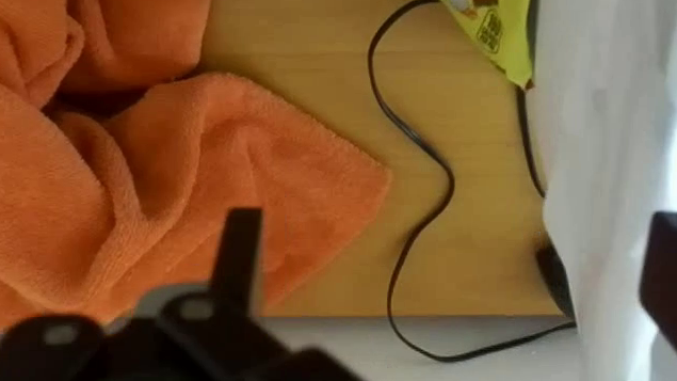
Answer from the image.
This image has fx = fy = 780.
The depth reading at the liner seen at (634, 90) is 6.6 in.
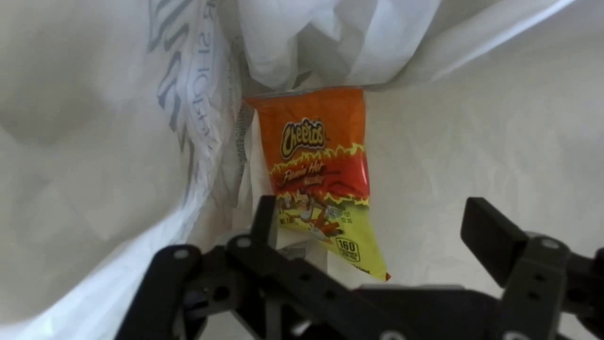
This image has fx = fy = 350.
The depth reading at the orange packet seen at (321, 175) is 9.0 in.
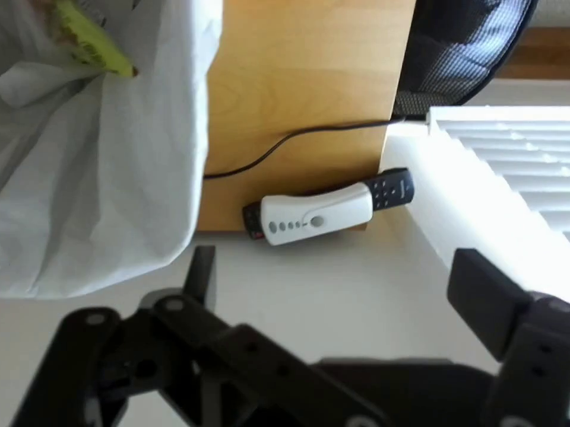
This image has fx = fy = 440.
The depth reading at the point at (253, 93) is 18.8 in.
